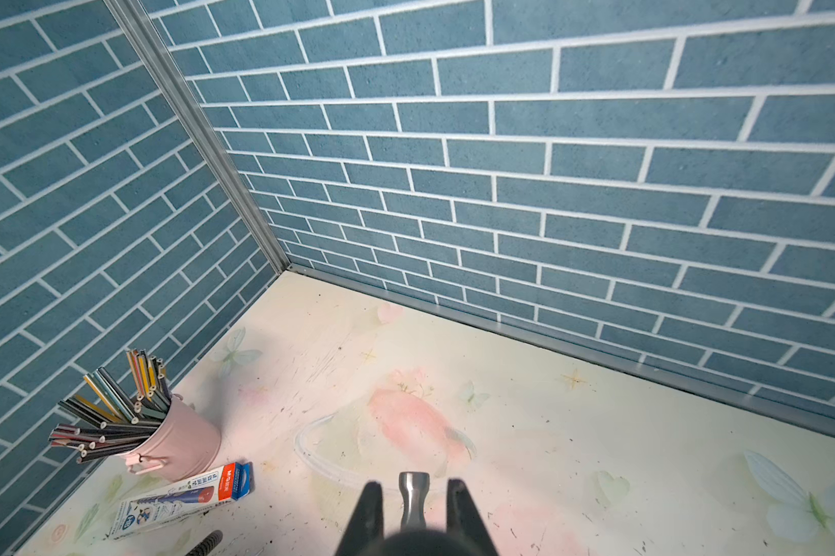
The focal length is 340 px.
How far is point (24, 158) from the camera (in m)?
0.47
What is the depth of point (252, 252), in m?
0.81
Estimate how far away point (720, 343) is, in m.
0.43
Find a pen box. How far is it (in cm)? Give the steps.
Pixel: (220, 486)
Edges: (113, 523), (250, 476)
Span in the image = √((250 − 113)² + (523 − 476)²) = 145 px
Actual span ≈ 20.7 cm
Distance = focal length × actual span ÷ span in the image = 340 × 20.7 ÷ 145 = 48.5 cm
